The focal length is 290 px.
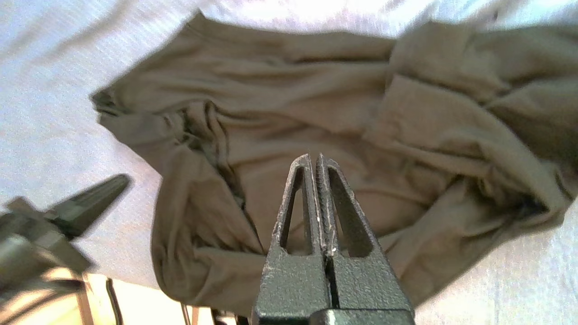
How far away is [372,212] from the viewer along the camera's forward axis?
0.992 feet

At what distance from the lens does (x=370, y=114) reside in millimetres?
273

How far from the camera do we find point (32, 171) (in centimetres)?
45.7

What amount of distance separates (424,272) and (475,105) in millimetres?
173

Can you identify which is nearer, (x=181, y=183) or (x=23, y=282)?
(x=23, y=282)

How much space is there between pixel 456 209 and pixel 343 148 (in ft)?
0.390

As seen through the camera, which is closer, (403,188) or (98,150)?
(403,188)

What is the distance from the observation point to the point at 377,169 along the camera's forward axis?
0.295m

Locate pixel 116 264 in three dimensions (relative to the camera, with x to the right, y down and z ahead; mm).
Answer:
(-266, 153, 442)

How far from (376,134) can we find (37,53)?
48.7 centimetres

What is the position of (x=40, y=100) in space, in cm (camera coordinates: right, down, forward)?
(-37.9, -9.6, 43.7)

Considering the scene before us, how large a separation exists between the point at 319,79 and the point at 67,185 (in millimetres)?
415

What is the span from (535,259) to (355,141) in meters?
0.200

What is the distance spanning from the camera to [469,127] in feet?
0.764

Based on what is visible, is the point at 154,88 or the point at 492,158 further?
the point at 154,88

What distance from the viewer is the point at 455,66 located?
0.767 ft

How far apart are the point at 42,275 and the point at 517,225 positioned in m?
0.415

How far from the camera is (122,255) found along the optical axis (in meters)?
0.434

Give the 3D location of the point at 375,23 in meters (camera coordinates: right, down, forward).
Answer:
(0.080, -0.132, 0.272)

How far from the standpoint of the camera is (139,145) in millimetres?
362

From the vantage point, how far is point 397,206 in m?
0.295
